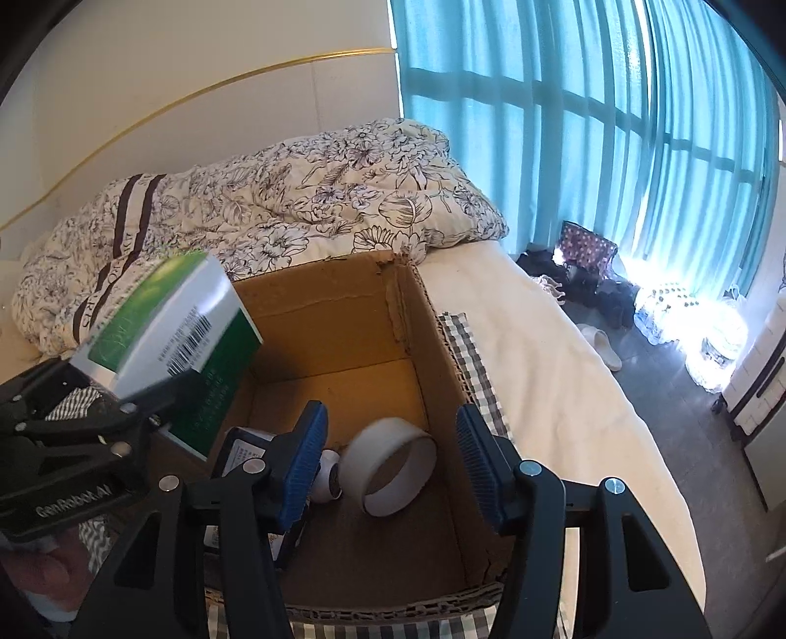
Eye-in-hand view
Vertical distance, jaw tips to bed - 15.6 cm
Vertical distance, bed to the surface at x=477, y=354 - 0.0 cm
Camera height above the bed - 26.9 cm
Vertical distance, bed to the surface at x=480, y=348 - 0.0 cm
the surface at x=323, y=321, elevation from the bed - 7.5 cm
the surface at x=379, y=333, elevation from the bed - 4.5 cm
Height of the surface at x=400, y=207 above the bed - 10.7 cm
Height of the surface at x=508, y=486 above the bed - 19.2 cm
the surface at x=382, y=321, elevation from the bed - 6.2 cm
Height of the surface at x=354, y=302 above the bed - 9.1 cm
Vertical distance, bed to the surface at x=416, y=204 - 10.9 cm
